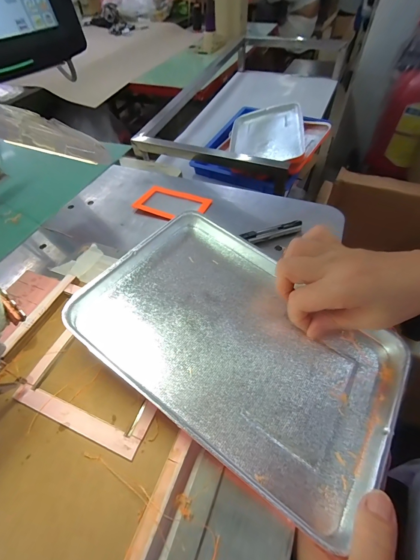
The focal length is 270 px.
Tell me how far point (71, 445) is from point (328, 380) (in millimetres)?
218

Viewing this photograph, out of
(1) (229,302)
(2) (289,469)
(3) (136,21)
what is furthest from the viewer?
(3) (136,21)

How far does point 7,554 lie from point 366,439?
0.262m

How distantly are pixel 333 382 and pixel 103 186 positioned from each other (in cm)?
42.9

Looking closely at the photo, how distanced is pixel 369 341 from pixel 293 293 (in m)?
0.097

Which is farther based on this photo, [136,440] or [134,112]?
[134,112]

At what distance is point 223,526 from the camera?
17.9 centimetres

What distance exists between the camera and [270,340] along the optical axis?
252mm

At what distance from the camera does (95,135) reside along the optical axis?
1.059m

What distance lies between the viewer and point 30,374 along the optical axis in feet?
0.805

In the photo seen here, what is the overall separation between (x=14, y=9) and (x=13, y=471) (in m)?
0.433

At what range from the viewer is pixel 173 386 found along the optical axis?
213 mm

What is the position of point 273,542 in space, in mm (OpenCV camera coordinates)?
(41, 170, 173)

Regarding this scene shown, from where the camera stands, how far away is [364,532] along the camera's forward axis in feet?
0.515

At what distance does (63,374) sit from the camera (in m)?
0.248

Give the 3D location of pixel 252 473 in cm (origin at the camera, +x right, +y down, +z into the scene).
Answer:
(3.0, 13.5, 18.7)

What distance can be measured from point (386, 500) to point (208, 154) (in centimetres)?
64.0

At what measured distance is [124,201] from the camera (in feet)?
1.397

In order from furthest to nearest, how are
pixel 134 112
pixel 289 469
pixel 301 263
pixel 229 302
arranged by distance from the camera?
pixel 134 112 → pixel 229 302 → pixel 301 263 → pixel 289 469

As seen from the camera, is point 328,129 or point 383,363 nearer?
point 383,363

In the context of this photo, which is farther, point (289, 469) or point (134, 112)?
point (134, 112)

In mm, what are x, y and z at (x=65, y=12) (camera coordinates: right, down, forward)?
(-163, -299, 309)

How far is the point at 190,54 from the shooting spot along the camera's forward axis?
1.266 meters
